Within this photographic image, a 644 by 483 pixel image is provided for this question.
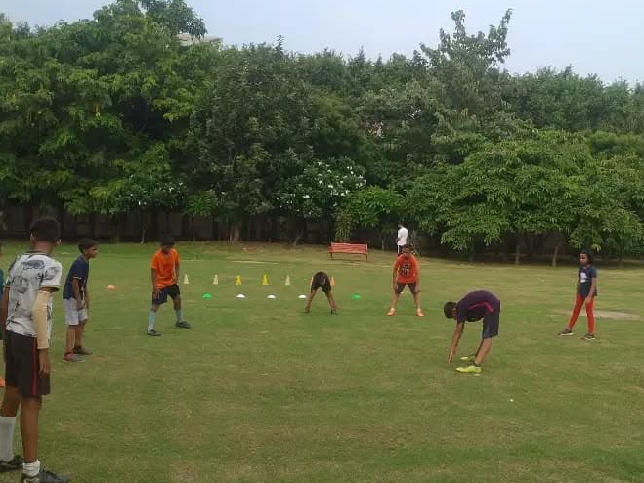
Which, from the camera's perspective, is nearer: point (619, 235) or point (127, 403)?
point (127, 403)

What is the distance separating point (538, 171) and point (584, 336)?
1951 cm

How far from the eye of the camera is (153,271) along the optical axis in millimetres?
11576

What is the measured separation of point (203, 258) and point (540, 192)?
13065 millimetres

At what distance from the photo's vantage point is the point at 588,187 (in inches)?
1168

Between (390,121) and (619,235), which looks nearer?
(619,235)

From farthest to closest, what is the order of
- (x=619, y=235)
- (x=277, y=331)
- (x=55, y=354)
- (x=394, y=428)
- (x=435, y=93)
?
(x=435, y=93)
(x=619, y=235)
(x=277, y=331)
(x=55, y=354)
(x=394, y=428)

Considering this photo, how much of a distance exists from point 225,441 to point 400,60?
39.2 metres

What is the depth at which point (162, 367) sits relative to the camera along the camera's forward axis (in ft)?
29.8

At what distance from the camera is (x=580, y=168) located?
104ft

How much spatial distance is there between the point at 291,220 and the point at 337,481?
102ft

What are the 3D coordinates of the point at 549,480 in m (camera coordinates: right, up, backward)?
(1.59, -1.67, -5.30)

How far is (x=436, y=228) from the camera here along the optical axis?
31543 millimetres

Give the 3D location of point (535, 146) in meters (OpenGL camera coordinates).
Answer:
(8.63, 3.87, -30.97)

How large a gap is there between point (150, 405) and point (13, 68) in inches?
1184

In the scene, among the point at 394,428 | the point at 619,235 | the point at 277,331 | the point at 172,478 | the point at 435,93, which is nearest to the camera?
the point at 172,478

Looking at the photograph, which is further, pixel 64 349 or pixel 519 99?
pixel 519 99

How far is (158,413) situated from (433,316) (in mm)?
7333

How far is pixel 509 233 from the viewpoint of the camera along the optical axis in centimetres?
3197

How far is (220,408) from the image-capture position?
7275 millimetres

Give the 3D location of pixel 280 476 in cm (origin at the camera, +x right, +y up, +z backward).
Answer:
(-28, -163, -545)

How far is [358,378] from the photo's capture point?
8490 mm

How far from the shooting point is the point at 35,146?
35035 millimetres
